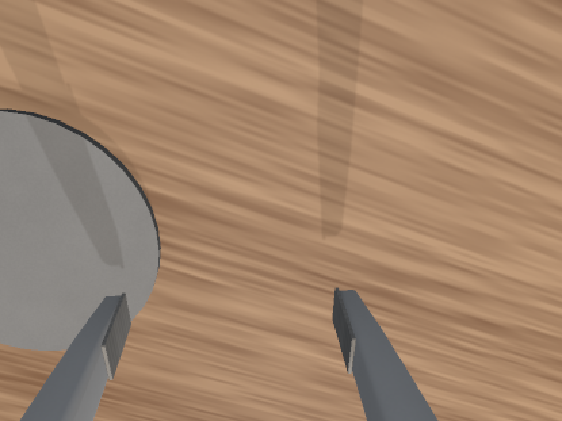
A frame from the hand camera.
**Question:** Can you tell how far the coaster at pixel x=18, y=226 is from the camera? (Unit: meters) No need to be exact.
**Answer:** 0.14 meters

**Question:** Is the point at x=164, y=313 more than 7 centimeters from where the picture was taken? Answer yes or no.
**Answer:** yes

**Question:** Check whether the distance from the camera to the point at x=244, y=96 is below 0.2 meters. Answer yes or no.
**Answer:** yes

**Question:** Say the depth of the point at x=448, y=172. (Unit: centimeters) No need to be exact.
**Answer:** 15 centimeters

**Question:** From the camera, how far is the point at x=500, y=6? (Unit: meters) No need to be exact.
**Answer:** 0.13 meters

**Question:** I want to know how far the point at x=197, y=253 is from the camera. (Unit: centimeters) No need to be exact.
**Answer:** 15 centimeters

